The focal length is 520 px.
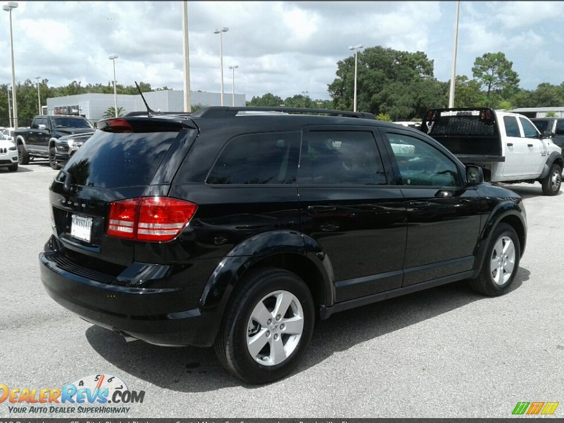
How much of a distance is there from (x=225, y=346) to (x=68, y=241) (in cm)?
133

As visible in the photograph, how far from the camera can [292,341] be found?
3545 mm

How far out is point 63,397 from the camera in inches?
128

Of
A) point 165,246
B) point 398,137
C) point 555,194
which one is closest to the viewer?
point 165,246

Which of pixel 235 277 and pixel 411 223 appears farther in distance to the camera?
pixel 411 223

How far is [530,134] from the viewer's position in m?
12.7

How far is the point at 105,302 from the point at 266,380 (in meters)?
1.15

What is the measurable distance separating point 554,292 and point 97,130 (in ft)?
15.8

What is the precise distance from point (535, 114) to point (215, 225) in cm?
7463

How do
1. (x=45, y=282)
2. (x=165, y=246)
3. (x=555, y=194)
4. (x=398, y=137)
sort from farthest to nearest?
(x=555, y=194)
(x=398, y=137)
(x=45, y=282)
(x=165, y=246)

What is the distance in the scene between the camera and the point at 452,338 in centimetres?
422

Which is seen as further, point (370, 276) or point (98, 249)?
point (370, 276)

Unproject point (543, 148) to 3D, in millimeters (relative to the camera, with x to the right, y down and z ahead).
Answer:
(6622, -1592, 13111)

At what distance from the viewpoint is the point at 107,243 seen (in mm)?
3190

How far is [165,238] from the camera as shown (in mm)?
3012

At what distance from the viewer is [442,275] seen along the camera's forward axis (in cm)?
470

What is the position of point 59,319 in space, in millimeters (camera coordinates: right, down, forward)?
(-1947, 942, 4517)

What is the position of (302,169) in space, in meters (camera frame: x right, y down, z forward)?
(0.15, -0.30, 3.68)

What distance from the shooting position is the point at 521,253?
18.4 ft

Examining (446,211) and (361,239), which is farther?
(446,211)

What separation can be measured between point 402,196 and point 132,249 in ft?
7.32

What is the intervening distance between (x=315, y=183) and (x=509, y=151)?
9423 millimetres

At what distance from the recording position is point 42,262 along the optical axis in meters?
3.72
